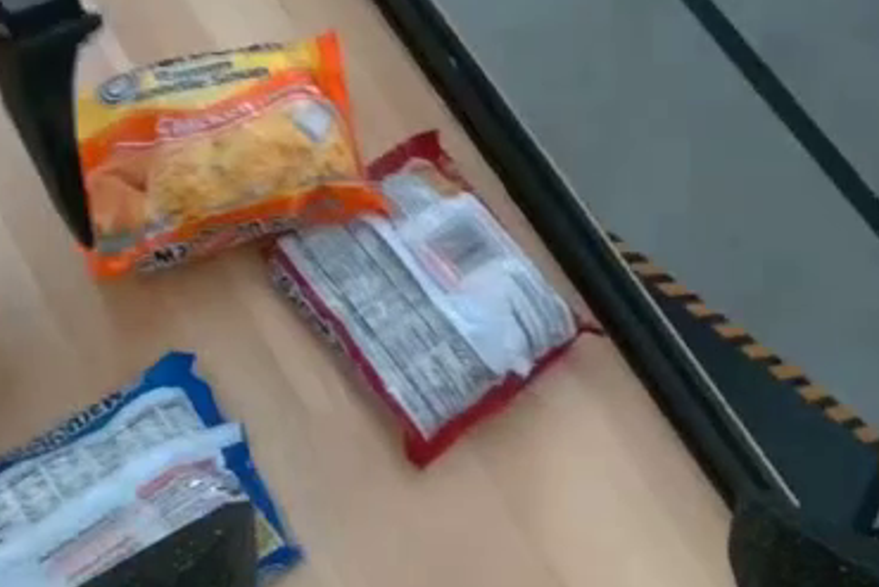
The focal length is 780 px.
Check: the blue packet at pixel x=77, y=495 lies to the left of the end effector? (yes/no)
yes
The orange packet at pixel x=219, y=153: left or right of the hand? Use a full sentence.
Horizontally, the orange packet at pixel x=219, y=153 is offset from the gripper to the left.
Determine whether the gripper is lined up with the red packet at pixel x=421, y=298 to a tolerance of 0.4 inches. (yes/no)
no
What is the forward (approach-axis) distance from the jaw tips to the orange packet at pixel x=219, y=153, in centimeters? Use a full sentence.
Along the tool axis, the orange packet at pixel x=219, y=153 sits beyond the tool tip by 27.7 centimeters.
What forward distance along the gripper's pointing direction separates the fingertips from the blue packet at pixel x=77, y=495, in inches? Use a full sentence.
The approach depth from the fingertips to the blue packet at pixel x=77, y=495 is about 7.0 inches.
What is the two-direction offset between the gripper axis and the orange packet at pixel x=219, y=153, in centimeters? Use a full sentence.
The sideways and vertical offset from the gripper's axis to the orange packet at pixel x=219, y=153 is 10.2 centimeters to the left and 4.2 centimeters up.
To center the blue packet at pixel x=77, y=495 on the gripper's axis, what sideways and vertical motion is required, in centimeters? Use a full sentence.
The sideways and vertical offset from the gripper's axis to the blue packet at pixel x=77, y=495 is 14.6 centimeters to the left and 8.3 centimeters down.
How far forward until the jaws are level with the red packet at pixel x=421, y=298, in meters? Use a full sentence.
The red packet at pixel x=421, y=298 lies ahead of the gripper tips, along the gripper axis, by 0.260 meters.
